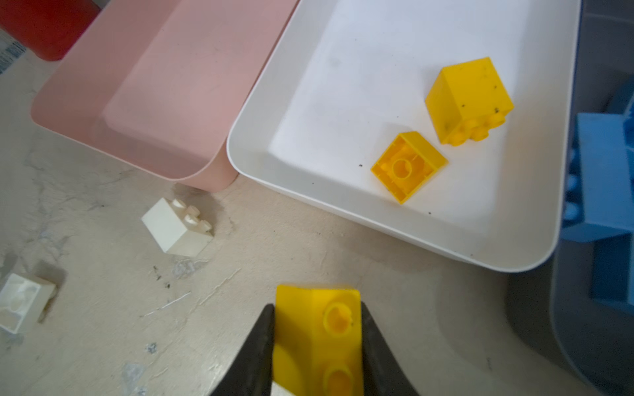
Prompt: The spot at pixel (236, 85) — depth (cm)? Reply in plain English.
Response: Around 21.1 cm.

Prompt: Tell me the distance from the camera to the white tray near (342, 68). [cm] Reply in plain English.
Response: Estimated at 20.1 cm.

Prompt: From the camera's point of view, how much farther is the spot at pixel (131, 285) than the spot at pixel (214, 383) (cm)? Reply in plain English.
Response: The spot at pixel (131, 285) sits 2.7 cm further back.

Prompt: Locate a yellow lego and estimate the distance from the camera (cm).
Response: (319, 342), 7.1 cm

